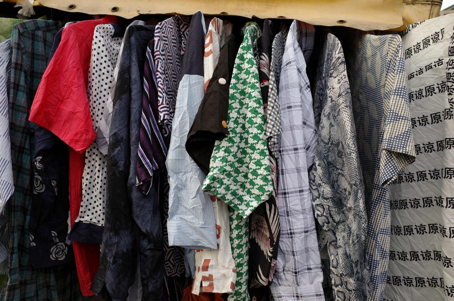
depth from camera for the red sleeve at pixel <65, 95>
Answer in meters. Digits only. 0.868
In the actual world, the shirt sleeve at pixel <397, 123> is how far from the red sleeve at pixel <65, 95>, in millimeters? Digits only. 775
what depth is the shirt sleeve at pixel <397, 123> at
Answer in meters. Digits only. 0.789
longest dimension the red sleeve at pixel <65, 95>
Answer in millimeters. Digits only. 277
